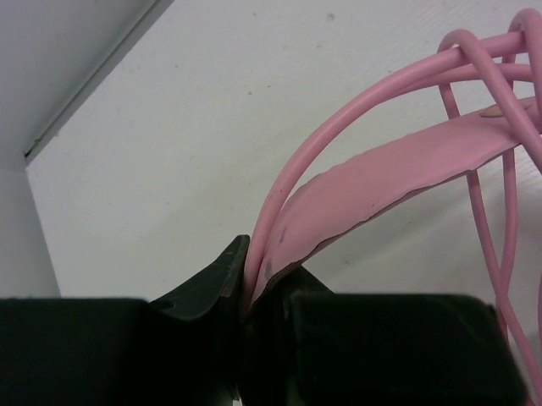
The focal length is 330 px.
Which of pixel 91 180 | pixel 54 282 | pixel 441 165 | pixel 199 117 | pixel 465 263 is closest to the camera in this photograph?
pixel 441 165

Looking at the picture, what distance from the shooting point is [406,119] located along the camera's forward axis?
0.250 m

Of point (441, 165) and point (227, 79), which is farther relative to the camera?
point (227, 79)

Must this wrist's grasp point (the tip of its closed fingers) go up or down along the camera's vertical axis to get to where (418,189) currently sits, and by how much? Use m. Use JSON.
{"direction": "up", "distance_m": 0.020}

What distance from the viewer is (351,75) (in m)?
0.272

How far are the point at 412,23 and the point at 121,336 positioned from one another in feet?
0.967

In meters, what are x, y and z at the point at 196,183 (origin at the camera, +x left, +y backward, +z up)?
(0.077, -0.340, 0.021)

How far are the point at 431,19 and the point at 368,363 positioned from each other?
289mm

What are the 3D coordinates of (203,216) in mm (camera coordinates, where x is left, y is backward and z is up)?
(68, -333, -14)

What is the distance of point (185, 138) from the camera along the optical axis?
0.351 m

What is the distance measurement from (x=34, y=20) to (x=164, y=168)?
0.257 metres

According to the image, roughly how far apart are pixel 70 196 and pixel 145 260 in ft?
0.547

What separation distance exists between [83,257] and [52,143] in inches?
7.24

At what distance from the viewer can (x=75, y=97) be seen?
0.476 m

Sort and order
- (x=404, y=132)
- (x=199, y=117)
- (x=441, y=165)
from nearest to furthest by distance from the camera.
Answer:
(x=441, y=165), (x=404, y=132), (x=199, y=117)

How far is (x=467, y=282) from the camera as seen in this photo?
0.730ft

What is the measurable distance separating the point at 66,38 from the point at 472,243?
51.9cm

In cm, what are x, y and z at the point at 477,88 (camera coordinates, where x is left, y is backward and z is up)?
(-14.5, -22.9, 8.0)

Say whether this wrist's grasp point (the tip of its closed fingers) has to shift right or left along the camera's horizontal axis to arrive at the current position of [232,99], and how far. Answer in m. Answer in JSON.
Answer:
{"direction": "left", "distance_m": 0.032}

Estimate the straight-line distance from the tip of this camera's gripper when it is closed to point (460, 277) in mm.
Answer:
160

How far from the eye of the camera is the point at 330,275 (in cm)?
26.8

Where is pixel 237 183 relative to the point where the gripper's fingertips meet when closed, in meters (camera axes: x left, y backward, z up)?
(0.026, -0.167, 0.035)

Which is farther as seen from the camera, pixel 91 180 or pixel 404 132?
pixel 91 180

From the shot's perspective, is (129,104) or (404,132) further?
(129,104)

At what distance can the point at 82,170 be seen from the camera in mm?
433

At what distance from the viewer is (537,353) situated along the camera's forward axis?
0.664ft

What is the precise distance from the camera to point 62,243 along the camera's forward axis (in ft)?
1.462
